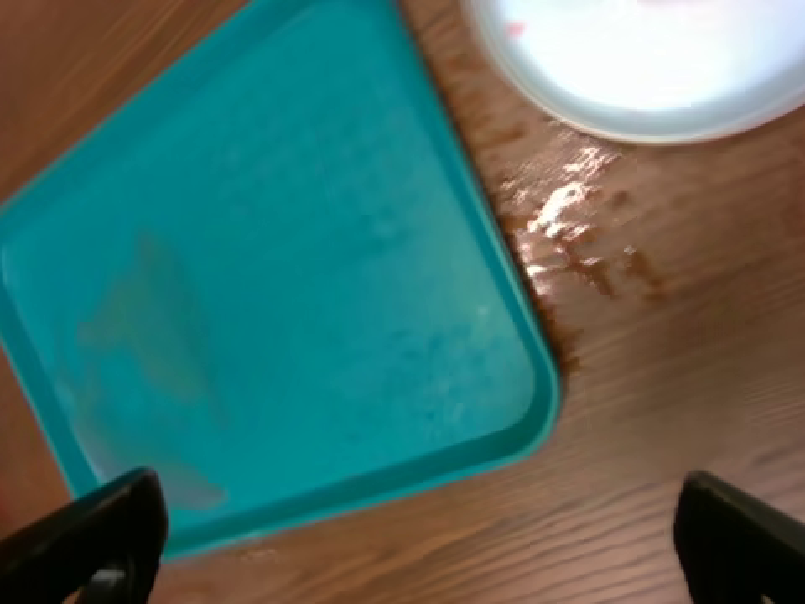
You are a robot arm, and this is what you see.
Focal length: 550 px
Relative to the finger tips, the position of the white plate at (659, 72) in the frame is higher.
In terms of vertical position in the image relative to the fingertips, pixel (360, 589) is further down.
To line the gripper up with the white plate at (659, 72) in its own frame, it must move 6.3 cm up.
